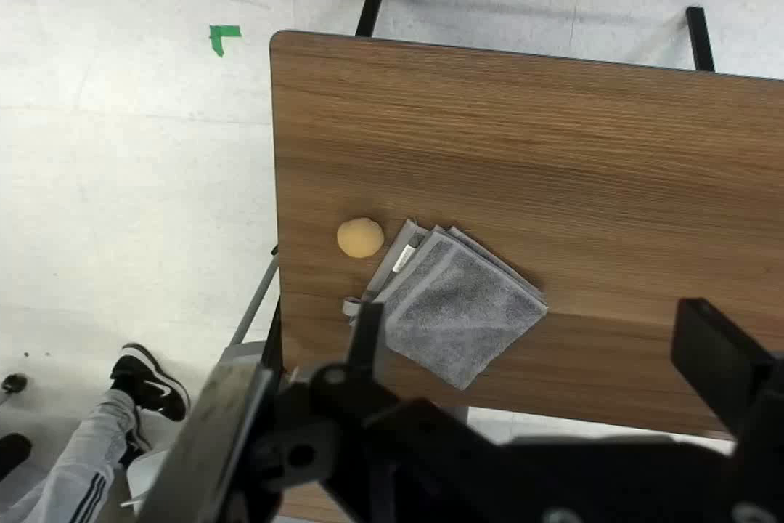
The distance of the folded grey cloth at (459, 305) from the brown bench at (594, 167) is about 223 mm.
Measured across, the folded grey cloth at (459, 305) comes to 165 mm.
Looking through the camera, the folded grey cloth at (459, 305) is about 647 mm away.
